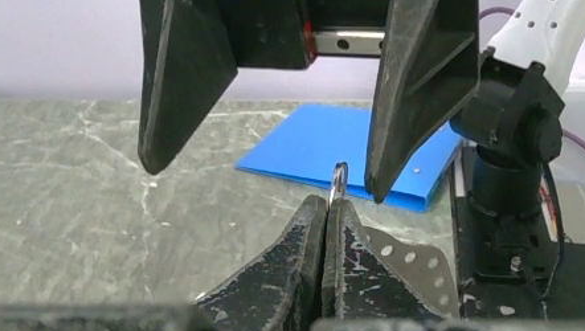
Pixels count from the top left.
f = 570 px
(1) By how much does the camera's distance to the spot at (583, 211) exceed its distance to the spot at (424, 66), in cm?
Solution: 31.5 centimeters
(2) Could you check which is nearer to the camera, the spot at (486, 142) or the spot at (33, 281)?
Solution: the spot at (486, 142)
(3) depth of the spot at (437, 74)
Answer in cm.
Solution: 21.7 centimeters
